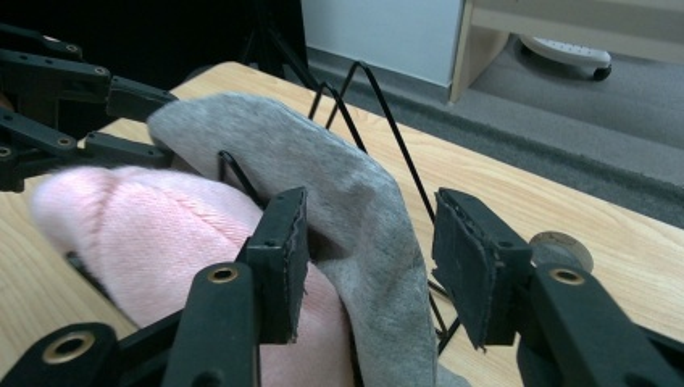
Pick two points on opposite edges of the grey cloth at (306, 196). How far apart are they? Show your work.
Physical size ≈ 13.2 cm
Edges: (220, 96), (435, 347)
Size in pixels = √((435 - 220)² + (347 - 96)²) = 330 px
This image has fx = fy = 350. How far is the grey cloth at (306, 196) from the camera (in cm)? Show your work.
Depth = focal length · physical size / size in pixels = 350 · 13.2 / 330 = 14.0 cm
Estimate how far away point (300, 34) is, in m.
1.43
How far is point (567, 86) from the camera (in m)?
1.44
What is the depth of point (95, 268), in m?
0.11
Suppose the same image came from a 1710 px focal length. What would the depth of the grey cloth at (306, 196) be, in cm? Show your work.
Depth = focal length · physical size / size in pixels = 1710 · 13.2 / 330 = 68.4 cm
